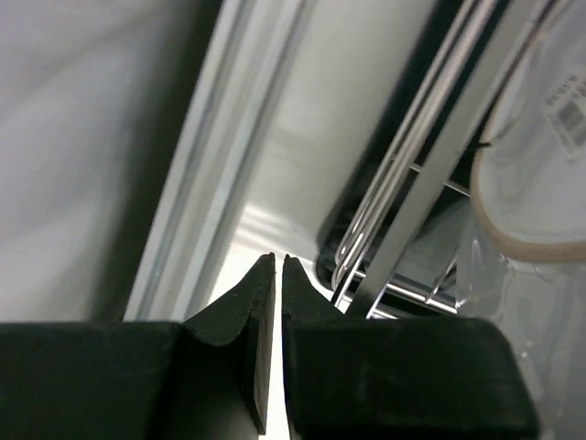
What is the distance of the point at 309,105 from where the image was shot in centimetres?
21.9

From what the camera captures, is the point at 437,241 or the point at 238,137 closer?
the point at 437,241

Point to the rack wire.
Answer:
(393, 176)

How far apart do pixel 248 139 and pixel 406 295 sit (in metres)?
0.139

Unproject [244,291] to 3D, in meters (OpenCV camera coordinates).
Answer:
(-0.015, 0.020, 0.103)

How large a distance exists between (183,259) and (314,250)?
10.5 cm

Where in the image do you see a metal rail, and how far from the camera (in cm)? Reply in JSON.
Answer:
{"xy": [211, 156], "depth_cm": 25.8}

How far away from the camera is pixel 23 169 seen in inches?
7.67

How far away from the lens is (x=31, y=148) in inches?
7.60

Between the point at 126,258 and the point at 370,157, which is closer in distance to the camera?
the point at 370,157

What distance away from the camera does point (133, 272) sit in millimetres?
303

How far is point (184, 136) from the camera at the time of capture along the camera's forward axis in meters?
0.265

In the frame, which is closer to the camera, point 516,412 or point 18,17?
point 516,412

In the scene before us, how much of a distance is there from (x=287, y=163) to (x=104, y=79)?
12.1 cm

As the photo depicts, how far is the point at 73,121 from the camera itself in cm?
20.6

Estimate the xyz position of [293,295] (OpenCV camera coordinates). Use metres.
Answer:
(-0.001, 0.021, 0.099)

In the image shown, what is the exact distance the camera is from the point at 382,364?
0.032m

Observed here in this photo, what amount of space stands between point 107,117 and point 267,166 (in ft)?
0.356

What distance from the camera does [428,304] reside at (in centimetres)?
21.0
